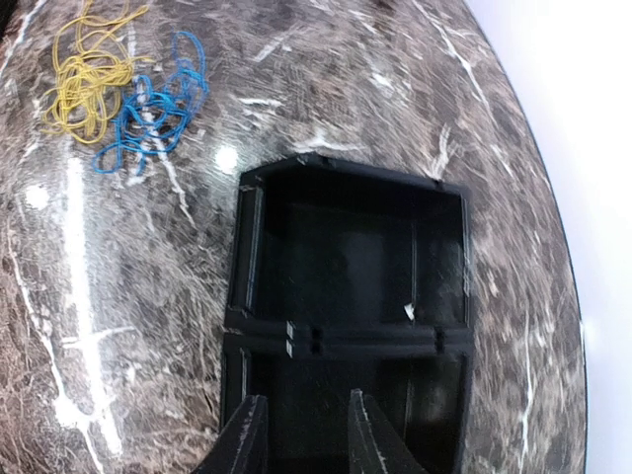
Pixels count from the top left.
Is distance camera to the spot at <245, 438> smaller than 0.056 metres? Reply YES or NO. NO
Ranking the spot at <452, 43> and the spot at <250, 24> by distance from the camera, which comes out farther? the spot at <452, 43>
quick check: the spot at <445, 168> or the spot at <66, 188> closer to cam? the spot at <66, 188>
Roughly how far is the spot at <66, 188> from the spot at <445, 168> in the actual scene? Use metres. about 0.381 metres
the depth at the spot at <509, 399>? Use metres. about 0.307 metres
